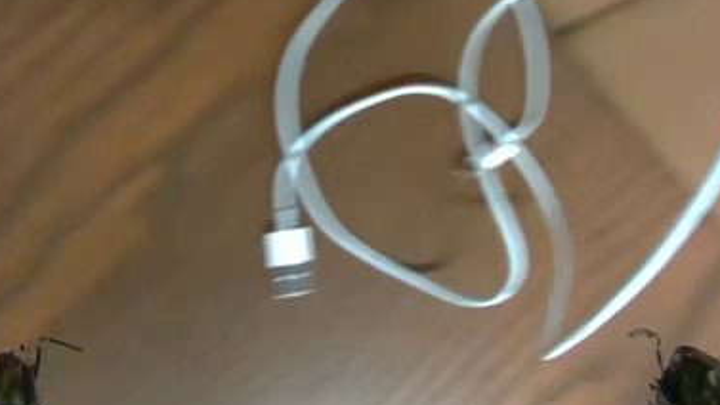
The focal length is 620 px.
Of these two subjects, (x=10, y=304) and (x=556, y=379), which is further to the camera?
(x=556, y=379)

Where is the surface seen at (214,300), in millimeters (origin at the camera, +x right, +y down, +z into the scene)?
(-59, 40, 249)

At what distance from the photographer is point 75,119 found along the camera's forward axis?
239 millimetres

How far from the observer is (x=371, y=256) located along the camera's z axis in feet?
0.85

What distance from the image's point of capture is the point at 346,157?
0.26 m

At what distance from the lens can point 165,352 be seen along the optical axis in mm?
246

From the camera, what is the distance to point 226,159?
249 mm

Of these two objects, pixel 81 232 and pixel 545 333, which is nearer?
pixel 81 232

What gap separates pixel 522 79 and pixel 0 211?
0.719 ft

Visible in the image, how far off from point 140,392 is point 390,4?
7.41 inches

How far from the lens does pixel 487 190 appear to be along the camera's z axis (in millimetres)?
266

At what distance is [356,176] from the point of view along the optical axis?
0.26 m

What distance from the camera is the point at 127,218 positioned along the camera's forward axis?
24.3 cm

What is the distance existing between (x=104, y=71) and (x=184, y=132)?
0.04 m

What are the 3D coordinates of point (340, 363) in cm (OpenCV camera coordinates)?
(-0.8, 6.7, 25.7)

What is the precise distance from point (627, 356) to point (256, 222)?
172mm

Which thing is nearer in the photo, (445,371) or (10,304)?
(10,304)

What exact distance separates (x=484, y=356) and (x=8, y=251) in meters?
0.20

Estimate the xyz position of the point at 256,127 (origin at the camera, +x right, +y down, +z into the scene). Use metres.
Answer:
(-0.042, -0.031, 0.251)

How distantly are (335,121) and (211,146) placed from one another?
5.1 centimetres

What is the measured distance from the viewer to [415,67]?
0.855ft
